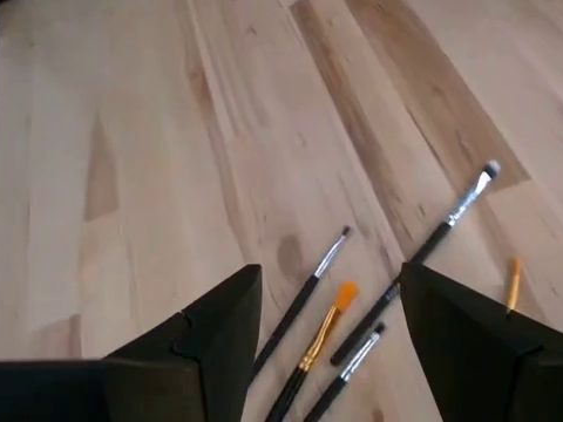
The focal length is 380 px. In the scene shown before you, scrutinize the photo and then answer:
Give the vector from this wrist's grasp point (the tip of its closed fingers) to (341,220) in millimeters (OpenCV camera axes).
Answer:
(23, -12, 136)

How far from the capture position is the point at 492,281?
0.204 metres

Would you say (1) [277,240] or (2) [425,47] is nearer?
(1) [277,240]

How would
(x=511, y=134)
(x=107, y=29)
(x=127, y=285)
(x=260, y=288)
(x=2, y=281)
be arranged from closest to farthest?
(x=260, y=288) < (x=511, y=134) < (x=127, y=285) < (x=2, y=281) < (x=107, y=29)

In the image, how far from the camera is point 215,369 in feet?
0.213

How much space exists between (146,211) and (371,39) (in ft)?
0.717

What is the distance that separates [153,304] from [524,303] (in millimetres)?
228

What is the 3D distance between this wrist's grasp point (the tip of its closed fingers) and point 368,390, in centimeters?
12.9

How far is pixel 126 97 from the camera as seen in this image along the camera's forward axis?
34.9 cm

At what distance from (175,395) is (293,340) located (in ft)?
0.605

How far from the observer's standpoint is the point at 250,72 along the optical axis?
1.038 feet

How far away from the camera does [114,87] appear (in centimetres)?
35.9

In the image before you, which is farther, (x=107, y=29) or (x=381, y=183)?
(x=107, y=29)

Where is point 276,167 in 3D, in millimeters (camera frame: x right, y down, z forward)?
(-3, -32, 274)

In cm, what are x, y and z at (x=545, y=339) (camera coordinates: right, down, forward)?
(4.4, 2.1, 6.0)

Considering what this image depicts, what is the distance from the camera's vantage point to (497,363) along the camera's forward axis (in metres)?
0.061

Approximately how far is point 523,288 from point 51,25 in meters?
0.516

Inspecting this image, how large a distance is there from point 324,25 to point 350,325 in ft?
0.787

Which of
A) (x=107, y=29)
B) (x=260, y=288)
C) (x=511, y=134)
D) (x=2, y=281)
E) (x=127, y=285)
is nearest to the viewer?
(x=260, y=288)

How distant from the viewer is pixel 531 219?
0.210 m

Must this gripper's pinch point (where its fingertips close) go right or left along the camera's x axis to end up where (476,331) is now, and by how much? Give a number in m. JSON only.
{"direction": "right", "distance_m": 0.019}

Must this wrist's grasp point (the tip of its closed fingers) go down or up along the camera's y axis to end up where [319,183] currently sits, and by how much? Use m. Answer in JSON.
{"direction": "up", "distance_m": 0.037}

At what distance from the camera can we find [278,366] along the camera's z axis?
0.730 feet

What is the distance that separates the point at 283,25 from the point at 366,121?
5.05 inches

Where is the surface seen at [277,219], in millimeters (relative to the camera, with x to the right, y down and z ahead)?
(-2, 6, 258)

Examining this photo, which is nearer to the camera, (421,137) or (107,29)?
(421,137)

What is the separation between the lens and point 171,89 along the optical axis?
0.336 meters
